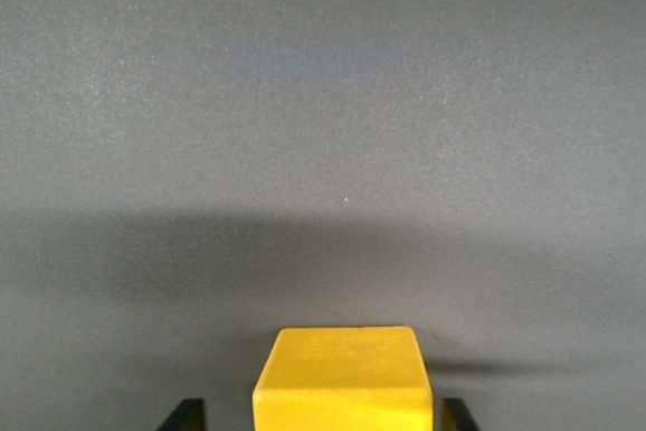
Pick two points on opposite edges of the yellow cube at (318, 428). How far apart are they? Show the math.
Physical size ≈ 4.7 cm
Endpoints: (255, 428), (431, 428)
Apparent size = 431 - 255 = 176 px
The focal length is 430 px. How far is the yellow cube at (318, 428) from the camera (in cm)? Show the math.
Distance from the camera = focal length × physical size / apparent size = 430 × 4.7 / 176 = 11.5 cm
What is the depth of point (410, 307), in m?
0.156
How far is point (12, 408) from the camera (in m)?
0.165
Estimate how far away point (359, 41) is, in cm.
14.0
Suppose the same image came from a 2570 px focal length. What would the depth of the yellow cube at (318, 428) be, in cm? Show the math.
Distance from the camera = focal length × physical size / apparent size = 2570 × 4.7 / 176 = 68.6 cm
